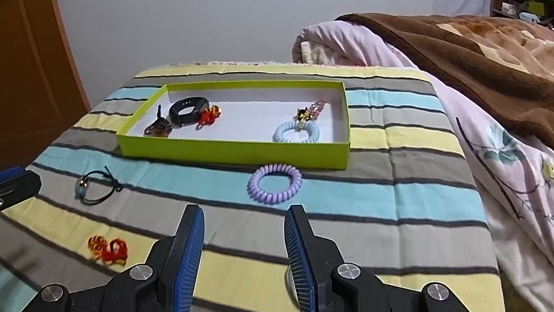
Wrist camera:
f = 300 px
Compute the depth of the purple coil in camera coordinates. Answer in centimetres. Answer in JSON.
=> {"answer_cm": 31.2}
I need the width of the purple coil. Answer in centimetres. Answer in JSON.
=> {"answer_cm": 5.4}
